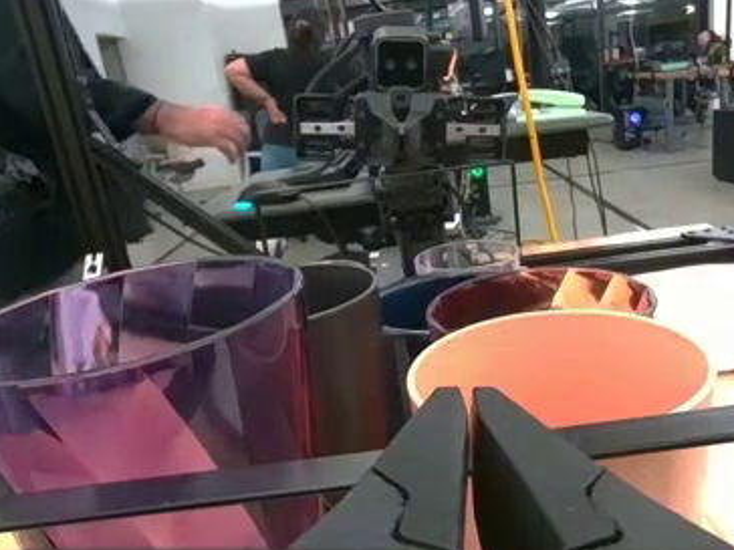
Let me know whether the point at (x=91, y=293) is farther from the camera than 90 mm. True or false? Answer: true
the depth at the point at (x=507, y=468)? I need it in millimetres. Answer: 78 mm
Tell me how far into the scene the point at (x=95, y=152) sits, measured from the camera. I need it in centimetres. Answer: 73.7 cm
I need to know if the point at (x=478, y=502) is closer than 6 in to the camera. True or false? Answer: true
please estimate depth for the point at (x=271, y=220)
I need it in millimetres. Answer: 1260 mm
